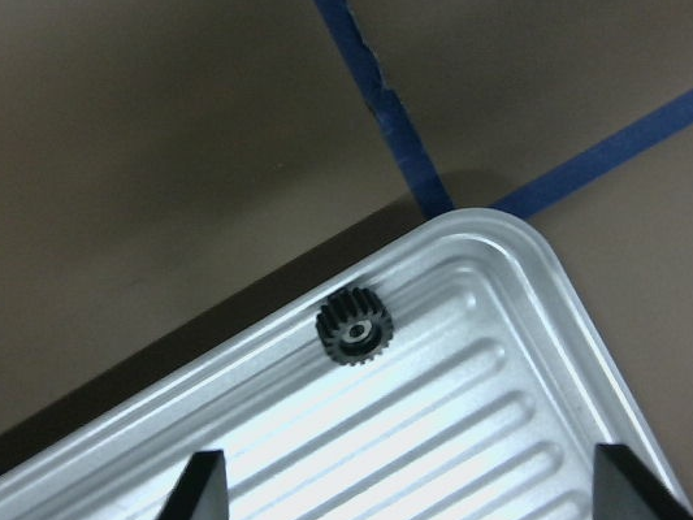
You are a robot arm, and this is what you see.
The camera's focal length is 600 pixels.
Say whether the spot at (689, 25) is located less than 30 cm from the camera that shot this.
yes

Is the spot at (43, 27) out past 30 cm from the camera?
no

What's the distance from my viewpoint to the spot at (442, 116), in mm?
about 188 mm

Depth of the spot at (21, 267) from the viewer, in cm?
about 18.7 cm

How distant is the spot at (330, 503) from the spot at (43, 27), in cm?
about 17.2 cm

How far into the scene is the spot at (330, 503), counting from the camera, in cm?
about 19.8 cm

